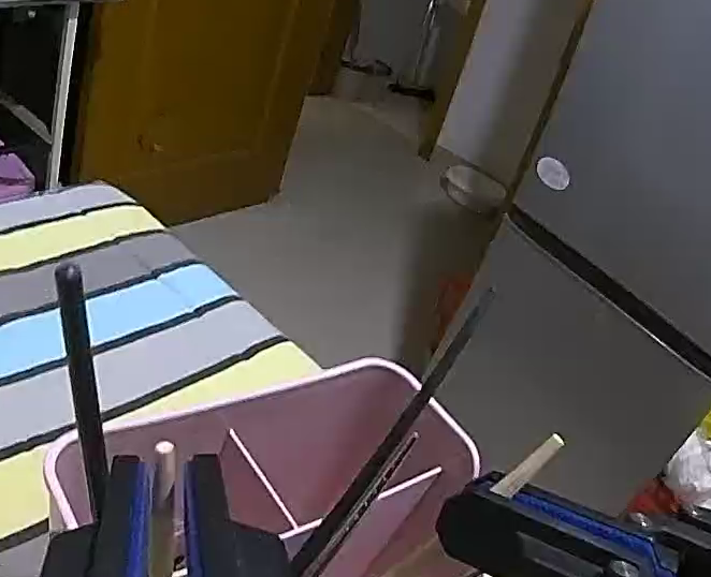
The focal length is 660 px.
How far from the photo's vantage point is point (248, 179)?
2.053m

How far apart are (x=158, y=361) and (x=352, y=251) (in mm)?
1733

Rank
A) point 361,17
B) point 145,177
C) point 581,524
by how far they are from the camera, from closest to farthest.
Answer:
point 581,524
point 145,177
point 361,17

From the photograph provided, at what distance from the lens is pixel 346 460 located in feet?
0.931

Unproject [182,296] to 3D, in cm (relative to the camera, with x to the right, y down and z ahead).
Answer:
(-12.9, 0.6, 48.0)

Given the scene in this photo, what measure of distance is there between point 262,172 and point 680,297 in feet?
4.742

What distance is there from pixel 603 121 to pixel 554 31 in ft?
6.188

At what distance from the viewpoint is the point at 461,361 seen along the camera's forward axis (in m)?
1.247

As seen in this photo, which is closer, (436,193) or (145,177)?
(145,177)

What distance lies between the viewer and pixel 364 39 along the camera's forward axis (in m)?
3.598

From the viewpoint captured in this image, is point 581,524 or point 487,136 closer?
point 581,524

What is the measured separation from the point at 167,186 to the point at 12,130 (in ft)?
1.604

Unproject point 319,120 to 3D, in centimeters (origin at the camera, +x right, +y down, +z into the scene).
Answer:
(-15.0, -79.2, 307.1)

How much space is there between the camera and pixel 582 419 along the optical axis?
43.56 inches

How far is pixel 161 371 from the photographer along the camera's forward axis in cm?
41.1

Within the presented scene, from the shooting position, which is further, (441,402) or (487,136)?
(487,136)

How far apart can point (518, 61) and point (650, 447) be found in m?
2.137

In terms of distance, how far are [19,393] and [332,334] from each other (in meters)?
1.384

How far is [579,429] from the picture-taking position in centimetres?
111.6

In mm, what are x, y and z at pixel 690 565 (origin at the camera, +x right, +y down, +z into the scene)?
(96, 71, 152)

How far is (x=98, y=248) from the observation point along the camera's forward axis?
0.494m

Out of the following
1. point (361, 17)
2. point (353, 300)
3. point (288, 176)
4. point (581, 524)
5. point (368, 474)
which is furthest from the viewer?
point (361, 17)

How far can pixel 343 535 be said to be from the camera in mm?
212
